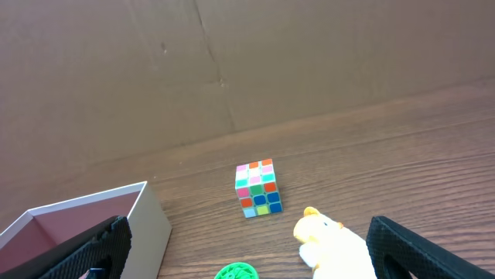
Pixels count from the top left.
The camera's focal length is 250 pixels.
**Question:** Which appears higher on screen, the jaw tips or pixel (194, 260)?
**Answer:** the jaw tips

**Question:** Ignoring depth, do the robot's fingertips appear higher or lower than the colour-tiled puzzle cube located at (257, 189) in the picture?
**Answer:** lower

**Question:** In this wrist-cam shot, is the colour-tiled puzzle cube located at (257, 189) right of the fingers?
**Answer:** yes

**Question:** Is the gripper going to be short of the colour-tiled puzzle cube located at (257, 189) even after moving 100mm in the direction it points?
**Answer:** yes

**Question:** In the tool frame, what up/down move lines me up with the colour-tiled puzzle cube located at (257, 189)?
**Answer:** down by 133mm

